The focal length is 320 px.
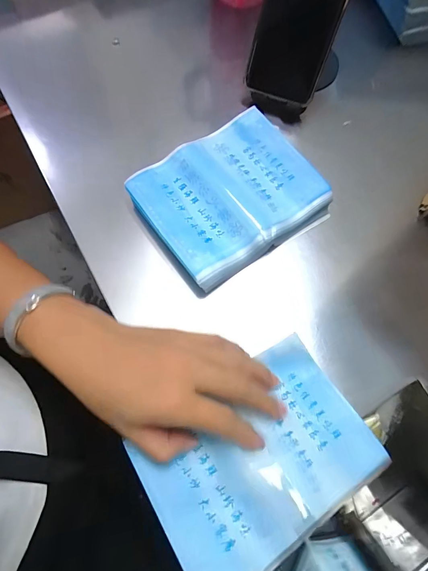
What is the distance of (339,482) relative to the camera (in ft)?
0.75

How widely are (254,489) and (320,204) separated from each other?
24.3cm

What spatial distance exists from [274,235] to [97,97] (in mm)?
574

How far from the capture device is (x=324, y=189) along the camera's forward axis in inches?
11.83

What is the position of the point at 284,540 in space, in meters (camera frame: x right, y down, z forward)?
(0.047, 0.169, 0.213)

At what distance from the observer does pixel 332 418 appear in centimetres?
25.0

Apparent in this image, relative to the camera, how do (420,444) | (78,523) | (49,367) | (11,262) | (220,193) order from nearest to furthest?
(49,367) → (11,262) → (220,193) → (420,444) → (78,523)

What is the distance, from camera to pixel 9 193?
1.05m

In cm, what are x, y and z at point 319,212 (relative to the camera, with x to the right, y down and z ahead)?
(10.3, -7.1, 31.2)

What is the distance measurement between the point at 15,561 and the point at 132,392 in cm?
20.8

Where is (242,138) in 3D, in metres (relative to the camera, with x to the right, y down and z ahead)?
(0.029, -0.147, 0.322)

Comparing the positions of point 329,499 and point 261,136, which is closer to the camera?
point 329,499

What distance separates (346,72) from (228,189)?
27.5 cm

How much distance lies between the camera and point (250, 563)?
0.676 feet

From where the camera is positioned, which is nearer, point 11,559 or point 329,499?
point 329,499

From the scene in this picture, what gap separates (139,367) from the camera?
211 mm

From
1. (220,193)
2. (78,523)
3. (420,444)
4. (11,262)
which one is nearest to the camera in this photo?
(11,262)

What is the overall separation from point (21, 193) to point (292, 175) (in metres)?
1.04

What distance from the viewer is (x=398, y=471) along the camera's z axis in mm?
362

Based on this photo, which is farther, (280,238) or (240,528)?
(280,238)

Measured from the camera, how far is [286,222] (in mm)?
293

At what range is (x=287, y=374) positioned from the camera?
263 millimetres

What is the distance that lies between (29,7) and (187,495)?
62.8cm
